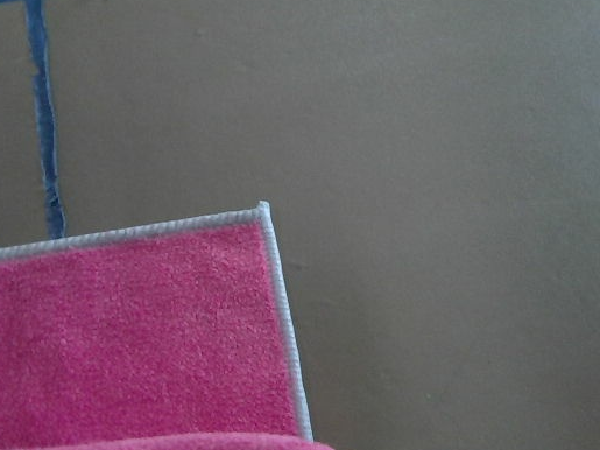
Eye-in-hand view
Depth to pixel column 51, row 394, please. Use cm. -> Approximately 23.5 cm.
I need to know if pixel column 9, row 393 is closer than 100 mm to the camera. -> No.
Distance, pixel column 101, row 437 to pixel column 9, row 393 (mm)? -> Approximately 45 mm.
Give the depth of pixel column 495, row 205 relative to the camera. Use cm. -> Approximately 25.5 cm.
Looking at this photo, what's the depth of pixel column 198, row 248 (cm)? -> Approximately 24.8 cm.
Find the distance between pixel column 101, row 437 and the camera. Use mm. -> Approximately 231 mm.
